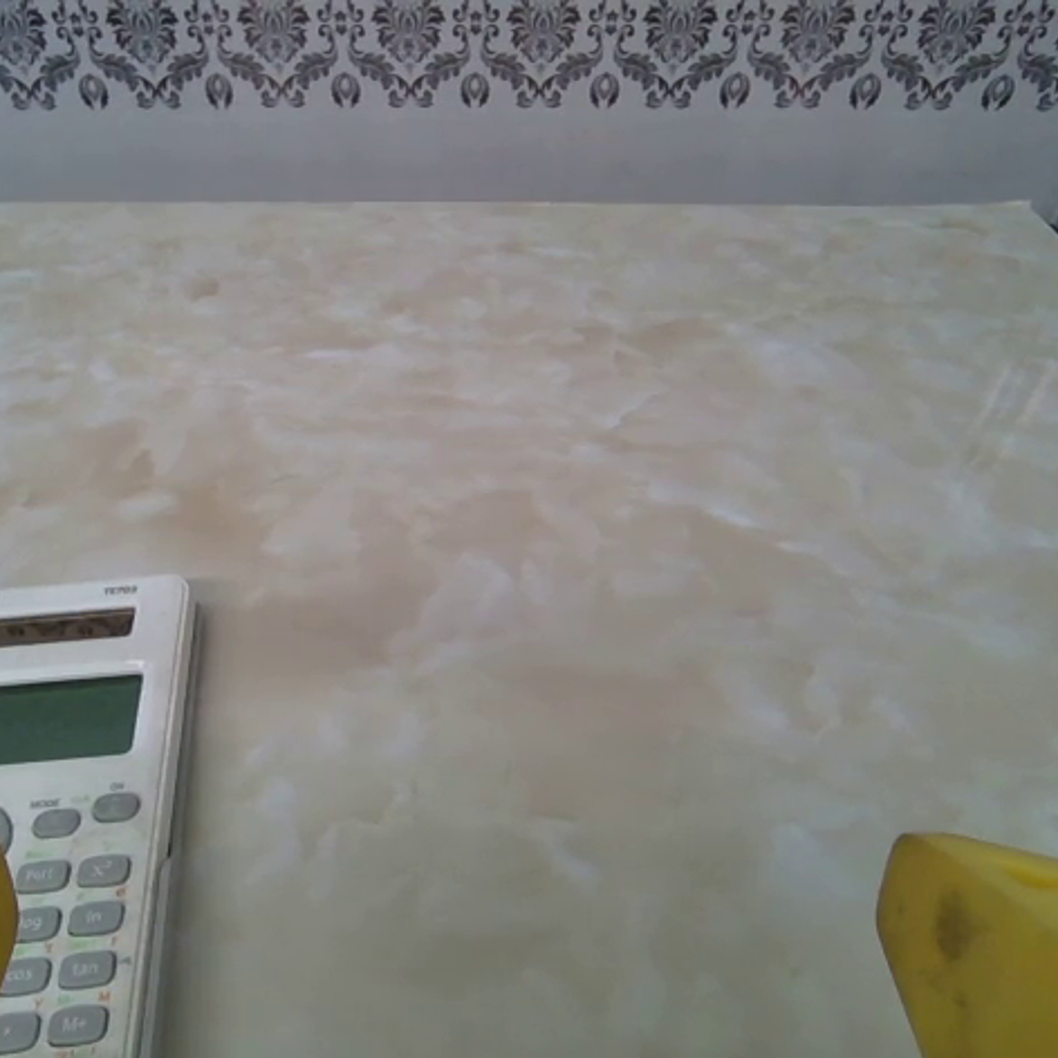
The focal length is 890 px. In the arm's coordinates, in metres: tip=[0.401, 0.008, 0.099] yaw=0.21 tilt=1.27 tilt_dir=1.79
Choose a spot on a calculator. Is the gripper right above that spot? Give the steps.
Calculator: at (23, 718)
Where the gripper would land: below the image
Gap right in the image ≈ -0.097 m
Gap up in the image ≈ 0.075 m
Image right, in the arm's axes = (cos(yaw), sin(yaw)) = (cos(0.21), sin(0.21)) = (0.978, 0.208)
Image up, in the arm's axes = (-sin(yaw), cos(yaw)) = (-0.208, 0.978)
Move = gap right × image right + gap up × image up = -0.097 × (0.978, 0.208) + 0.075 × (-0.208, 0.978) = (-0.110, 0.053) m
New position = tip + move = (0.401, 0.008) + (-0.110, 0.053) = (0.291, 0.061) m
Distance to move = √((-0.110)² + 0.053²) = 0.122 m
Lined up (within 0.02 m)? 0.122 ≥ 0.02, so no
